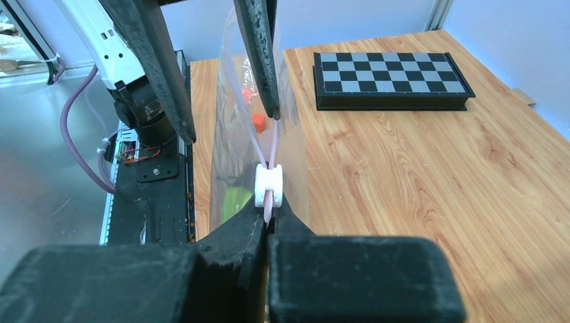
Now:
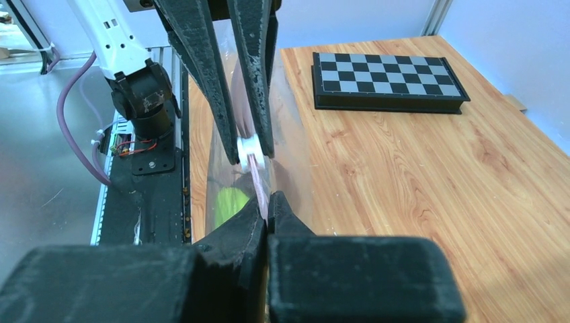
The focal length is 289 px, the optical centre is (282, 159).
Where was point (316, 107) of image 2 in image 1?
[318, 108]
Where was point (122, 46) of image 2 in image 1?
[120, 55]
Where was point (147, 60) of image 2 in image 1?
[145, 69]
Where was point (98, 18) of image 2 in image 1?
[95, 30]
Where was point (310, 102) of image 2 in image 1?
[312, 103]
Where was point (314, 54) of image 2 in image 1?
[316, 54]
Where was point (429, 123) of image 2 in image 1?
[434, 121]
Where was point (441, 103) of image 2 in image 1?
[445, 100]
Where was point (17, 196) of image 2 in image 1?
[27, 206]
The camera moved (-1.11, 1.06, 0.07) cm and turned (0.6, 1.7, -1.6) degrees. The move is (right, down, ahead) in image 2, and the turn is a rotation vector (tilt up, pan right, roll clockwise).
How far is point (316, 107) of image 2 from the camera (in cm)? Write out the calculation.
Same point in image 1: (318, 108)
Lens distortion: small
With the camera's turn undone = (318, 108) rotated by (-0.6, -1.7, 1.6) degrees = (311, 112)
Shift in x = 311 - 316 = -5 px, too small to triangulate
Estimated depth ~ 60.5 cm
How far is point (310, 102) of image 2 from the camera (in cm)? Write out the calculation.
Same point in image 1: (312, 103)
Lens distortion: small
With the camera's turn undone = (312, 103) rotated by (-0.6, -1.7, 1.6) degrees = (305, 107)
Shift in x = 305 - 310 = -5 px, too small to triangulate
Estimated depth ~ 62.2 cm
